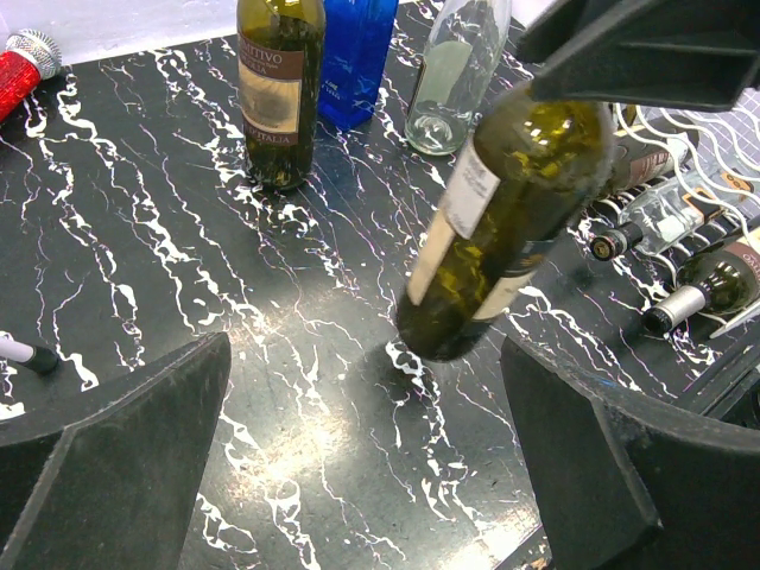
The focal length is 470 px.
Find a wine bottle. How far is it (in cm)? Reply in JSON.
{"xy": [719, 282], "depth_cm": 48.9}
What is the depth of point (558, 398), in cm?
10.5
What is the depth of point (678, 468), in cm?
6.5
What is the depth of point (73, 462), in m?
0.071
